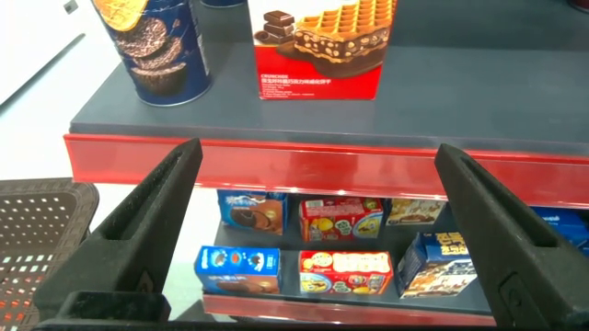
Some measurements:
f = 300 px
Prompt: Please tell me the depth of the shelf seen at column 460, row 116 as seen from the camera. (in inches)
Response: 9.2 inches

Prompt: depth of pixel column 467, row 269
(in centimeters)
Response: 43.7 centimeters

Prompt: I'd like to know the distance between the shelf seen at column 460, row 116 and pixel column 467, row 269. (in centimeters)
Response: 30.4 centimeters

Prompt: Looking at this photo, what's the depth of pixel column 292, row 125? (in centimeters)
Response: 23.0 centimeters

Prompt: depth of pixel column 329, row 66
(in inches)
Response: 8.9 inches

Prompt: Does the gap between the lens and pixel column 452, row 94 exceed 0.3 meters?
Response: no

